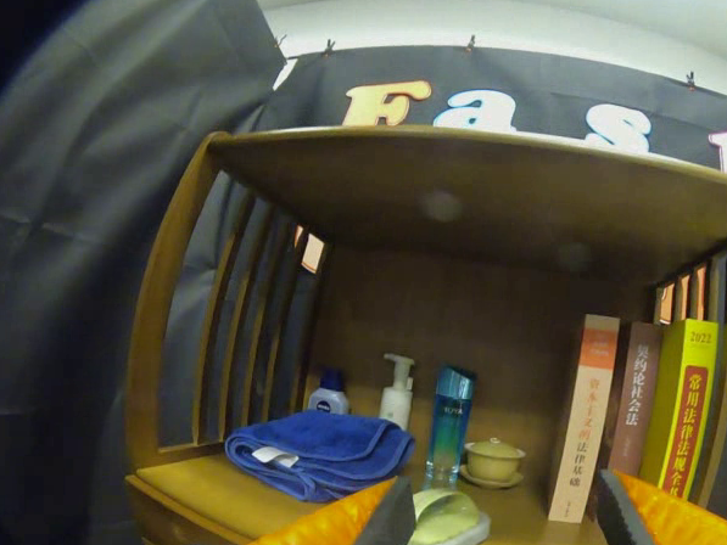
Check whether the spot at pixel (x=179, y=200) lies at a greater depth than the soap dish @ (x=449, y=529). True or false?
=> True
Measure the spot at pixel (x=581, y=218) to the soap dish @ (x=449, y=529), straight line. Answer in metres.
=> 0.385m
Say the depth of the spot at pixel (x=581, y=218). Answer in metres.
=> 0.382m
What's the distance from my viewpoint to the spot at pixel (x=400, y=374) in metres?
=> 0.596m
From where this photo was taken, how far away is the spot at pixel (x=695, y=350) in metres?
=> 0.283m
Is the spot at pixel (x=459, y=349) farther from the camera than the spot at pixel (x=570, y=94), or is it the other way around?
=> The spot at pixel (x=570, y=94)
